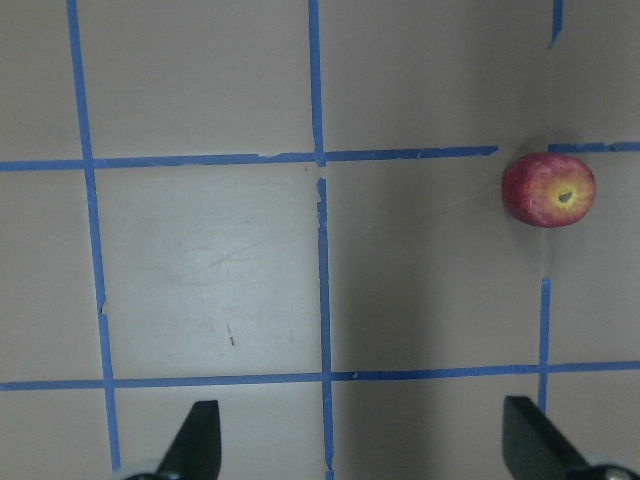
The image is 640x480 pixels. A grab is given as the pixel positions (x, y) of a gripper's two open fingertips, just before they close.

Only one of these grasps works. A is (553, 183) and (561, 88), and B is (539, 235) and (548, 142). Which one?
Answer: B

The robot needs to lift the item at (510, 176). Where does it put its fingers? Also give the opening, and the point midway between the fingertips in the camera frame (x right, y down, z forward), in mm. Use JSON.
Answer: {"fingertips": [[541, 235], [550, 142]], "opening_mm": 90, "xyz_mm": [218, -51, 453]}

